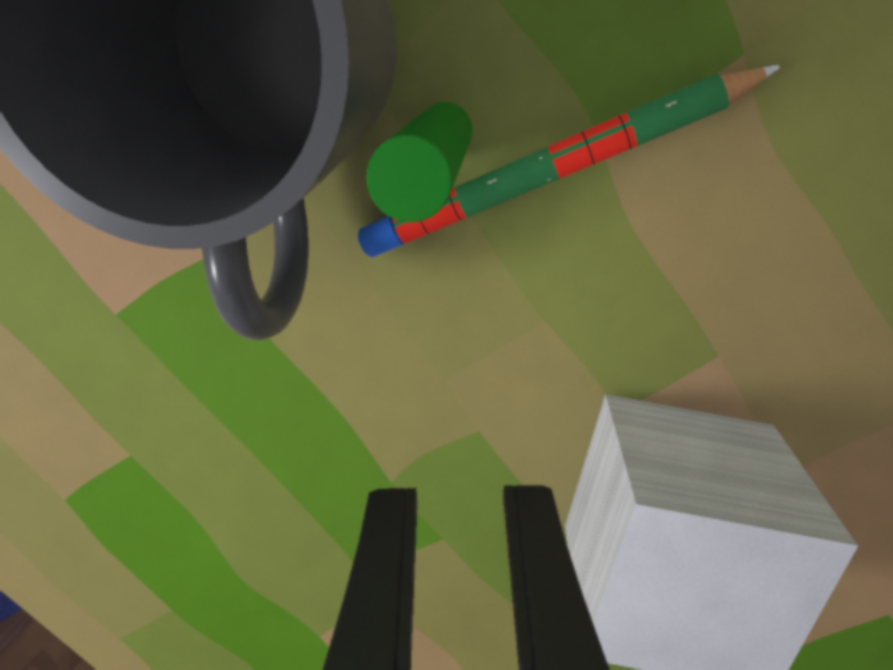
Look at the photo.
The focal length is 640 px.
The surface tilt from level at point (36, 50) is 88 deg.
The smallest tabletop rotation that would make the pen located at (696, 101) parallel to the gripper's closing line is 22 deg.
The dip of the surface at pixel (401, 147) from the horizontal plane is 0 deg.
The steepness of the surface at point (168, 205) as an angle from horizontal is 88 deg.
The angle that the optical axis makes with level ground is 65 deg.
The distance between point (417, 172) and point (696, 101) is 0.10 m.
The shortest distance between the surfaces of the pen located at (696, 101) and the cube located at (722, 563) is 0.08 m.
